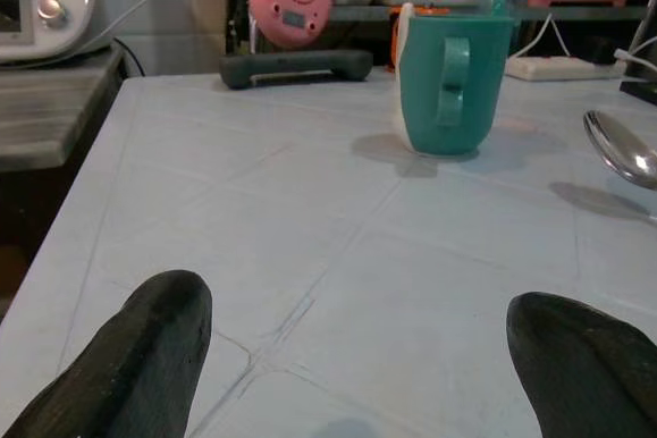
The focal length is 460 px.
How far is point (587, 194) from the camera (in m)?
0.30
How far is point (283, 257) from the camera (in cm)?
23.2
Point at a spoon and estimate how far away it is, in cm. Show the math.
Position in the image: (624, 152)
Edges: (627, 180), (651, 150)
Size in pixels = √((651 - 627)² + (180 - 150)²) = 38 px
True size ≈ 2.3 cm
Depth = focal length · true size / size in pixels = 460 · 2.3 / 38 = 27.8 cm
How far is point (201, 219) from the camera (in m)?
0.27
